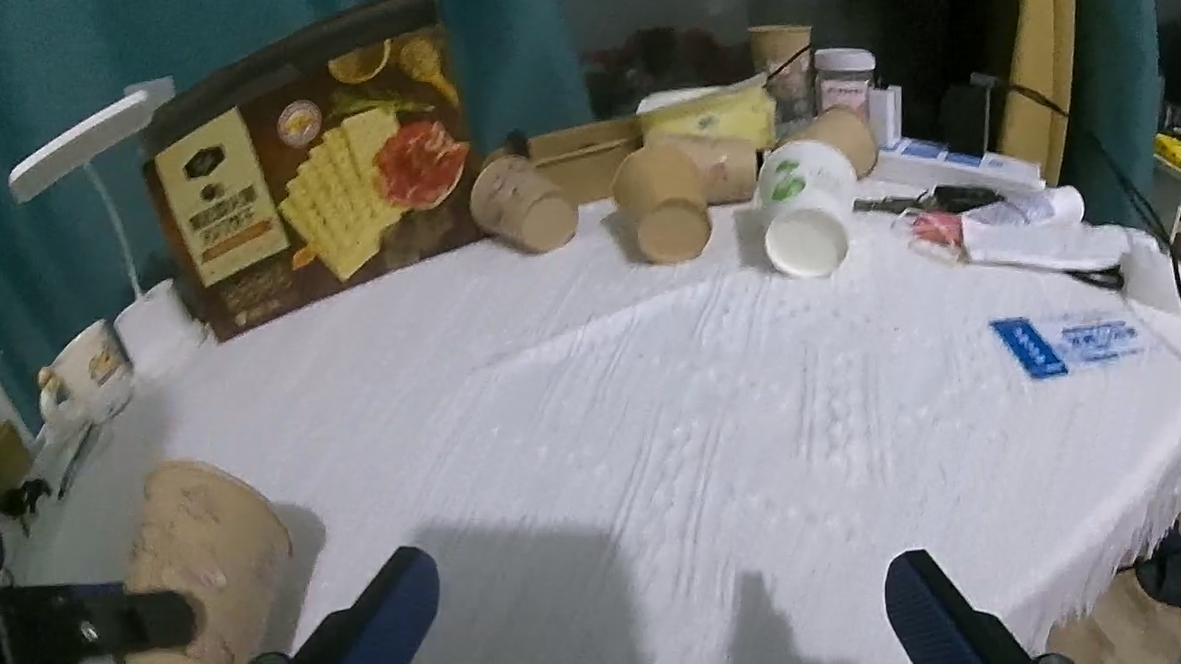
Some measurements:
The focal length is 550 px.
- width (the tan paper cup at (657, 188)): 0.06 metres
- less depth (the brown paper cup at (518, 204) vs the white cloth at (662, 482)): The white cloth
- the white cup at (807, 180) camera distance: 0.32 metres
